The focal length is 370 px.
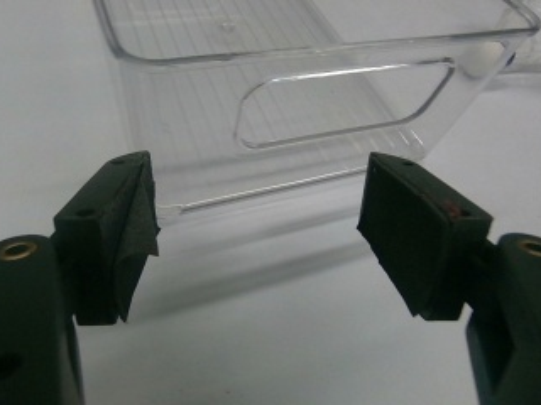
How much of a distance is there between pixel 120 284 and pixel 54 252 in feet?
0.055

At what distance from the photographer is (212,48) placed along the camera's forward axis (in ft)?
0.747

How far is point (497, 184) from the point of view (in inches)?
8.39

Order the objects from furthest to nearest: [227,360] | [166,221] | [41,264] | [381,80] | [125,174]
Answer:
[381,80]
[166,221]
[227,360]
[125,174]
[41,264]

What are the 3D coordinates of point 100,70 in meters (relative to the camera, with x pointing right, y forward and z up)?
(-0.096, 0.200, 0.075)

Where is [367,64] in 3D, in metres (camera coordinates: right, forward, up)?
(0.032, 0.126, 0.046)

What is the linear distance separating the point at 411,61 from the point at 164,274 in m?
0.123

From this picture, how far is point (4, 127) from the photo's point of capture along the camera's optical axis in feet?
0.549

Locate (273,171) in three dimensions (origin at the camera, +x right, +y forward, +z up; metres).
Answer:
(0.001, 0.185, 0.016)

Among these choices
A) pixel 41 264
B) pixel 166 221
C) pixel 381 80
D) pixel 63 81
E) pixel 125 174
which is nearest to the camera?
pixel 41 264

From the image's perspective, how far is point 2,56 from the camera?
19.1 centimetres

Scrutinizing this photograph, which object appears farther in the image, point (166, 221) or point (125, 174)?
point (166, 221)

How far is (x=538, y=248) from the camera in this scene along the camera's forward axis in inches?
3.11

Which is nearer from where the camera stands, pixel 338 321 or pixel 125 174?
pixel 125 174

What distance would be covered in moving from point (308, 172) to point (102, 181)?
0.393 ft

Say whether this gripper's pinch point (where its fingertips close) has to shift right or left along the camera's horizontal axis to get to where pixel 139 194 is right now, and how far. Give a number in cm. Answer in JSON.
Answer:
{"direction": "left", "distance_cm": 3.0}

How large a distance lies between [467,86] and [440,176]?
0.192 ft

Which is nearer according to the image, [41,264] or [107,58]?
[41,264]

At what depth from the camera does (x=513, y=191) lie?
212 mm

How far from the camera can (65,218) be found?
0.232ft

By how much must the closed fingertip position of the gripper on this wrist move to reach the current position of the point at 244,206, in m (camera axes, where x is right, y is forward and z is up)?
(-0.009, 0.065, -0.007)

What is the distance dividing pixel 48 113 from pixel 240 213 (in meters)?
0.111

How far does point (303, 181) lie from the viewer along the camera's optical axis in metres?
0.186

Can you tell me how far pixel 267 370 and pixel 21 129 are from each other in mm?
159

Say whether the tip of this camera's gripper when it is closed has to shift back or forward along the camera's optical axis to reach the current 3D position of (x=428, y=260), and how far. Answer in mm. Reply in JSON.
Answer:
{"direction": "back", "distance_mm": 21}

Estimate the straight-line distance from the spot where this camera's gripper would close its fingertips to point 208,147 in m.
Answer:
0.037

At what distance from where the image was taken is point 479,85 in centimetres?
16.5
